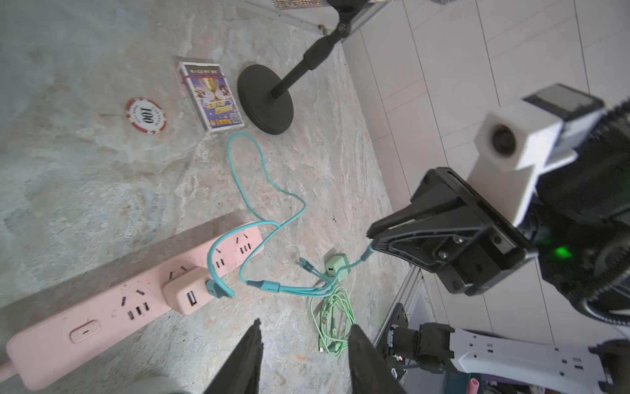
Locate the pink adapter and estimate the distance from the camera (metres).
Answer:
(187, 295), 0.195 metres

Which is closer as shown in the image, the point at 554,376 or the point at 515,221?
the point at 515,221

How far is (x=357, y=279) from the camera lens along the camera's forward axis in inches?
20.07

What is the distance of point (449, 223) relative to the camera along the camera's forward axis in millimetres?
177

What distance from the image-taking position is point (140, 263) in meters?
0.23

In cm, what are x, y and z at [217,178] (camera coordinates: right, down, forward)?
(-12.3, -3.7, 30.8)

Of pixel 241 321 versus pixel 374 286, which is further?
pixel 374 286

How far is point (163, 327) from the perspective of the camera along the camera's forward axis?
0.24 metres

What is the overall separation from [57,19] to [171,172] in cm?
16.5

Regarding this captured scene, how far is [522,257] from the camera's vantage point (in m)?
0.16

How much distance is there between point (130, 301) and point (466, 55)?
752mm

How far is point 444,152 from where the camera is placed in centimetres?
61.3

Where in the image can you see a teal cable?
[303,206]

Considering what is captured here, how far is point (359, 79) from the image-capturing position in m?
0.67

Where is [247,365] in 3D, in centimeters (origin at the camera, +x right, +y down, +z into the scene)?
(-1.9, 4.8, 7.0)

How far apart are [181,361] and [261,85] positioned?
383mm

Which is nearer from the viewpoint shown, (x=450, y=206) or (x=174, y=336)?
(x=450, y=206)

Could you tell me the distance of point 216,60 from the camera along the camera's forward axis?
1.101 feet

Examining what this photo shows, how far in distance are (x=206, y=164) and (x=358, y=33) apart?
0.60 meters
